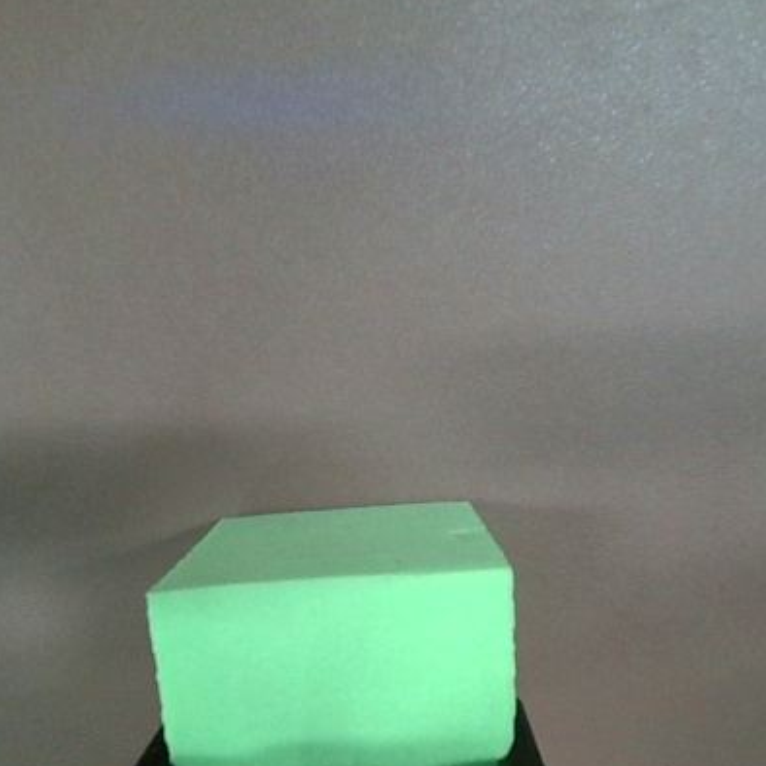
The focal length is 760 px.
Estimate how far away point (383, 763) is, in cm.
12.2
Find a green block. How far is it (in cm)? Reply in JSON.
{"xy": [337, 646], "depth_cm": 11.9}
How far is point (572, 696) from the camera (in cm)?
20.2
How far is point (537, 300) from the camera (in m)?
0.176
